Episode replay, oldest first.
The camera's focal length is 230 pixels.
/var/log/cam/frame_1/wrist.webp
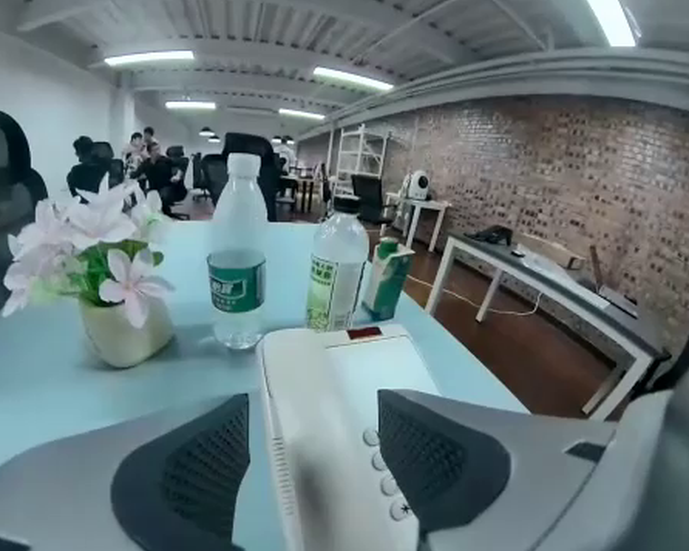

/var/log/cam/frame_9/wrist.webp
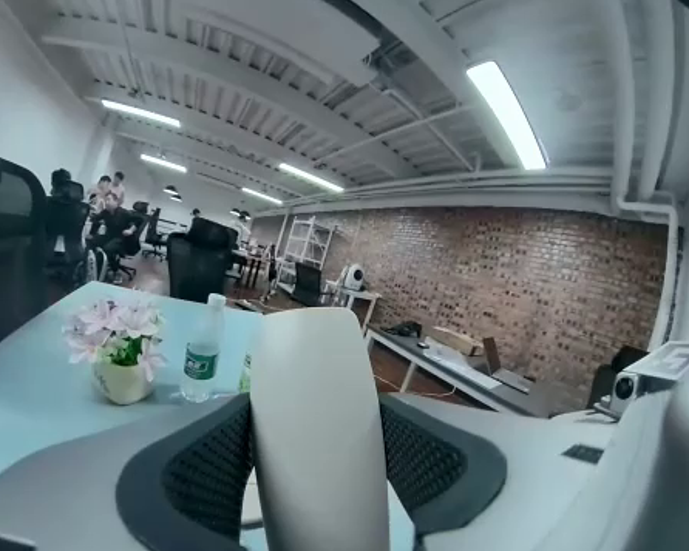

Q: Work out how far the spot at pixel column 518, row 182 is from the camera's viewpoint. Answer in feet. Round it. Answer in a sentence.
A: The camera sees the spot at pixel column 518, row 182 at a depth of 7 ft.
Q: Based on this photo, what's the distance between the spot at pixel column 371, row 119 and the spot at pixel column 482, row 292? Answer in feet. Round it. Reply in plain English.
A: Straight-line distance, the spot at pixel column 371, row 119 to the spot at pixel column 482, row 292: 8 ft.
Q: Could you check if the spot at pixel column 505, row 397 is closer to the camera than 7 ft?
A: yes
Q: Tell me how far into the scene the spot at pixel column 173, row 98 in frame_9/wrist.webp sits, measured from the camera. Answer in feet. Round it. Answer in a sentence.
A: The range from the camera to the spot at pixel column 173, row 98 in frame_9/wrist.webp is 8 ft.
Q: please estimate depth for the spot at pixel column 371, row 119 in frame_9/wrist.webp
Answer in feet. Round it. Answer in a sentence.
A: The camera is separated from the spot at pixel column 371, row 119 in frame_9/wrist.webp by 8 ft.
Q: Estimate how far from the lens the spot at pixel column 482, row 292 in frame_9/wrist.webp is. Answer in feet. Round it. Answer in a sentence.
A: The depth at the spot at pixel column 482, row 292 in frame_9/wrist.webp is 9 ft.
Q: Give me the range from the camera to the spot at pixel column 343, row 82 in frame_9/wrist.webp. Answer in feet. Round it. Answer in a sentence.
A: The depth at the spot at pixel column 343, row 82 in frame_9/wrist.webp is 6 ft.
